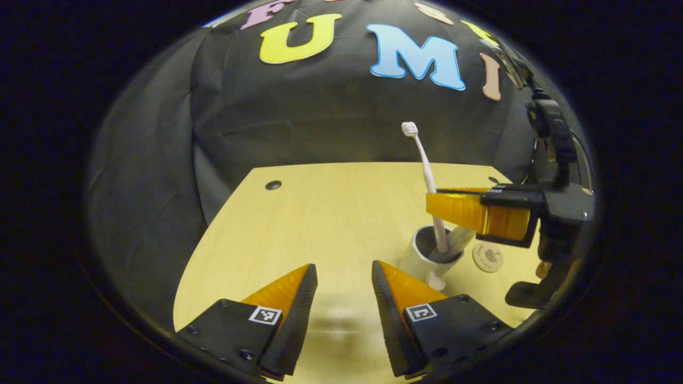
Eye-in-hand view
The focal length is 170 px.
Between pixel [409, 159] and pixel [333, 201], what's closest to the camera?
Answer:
Pixel [333, 201].
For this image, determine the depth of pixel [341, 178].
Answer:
Around 22.1 inches.
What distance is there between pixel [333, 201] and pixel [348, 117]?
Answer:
Around 13.5 inches.
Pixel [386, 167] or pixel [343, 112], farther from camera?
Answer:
Pixel [386, 167].
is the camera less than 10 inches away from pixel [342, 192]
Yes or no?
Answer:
No.
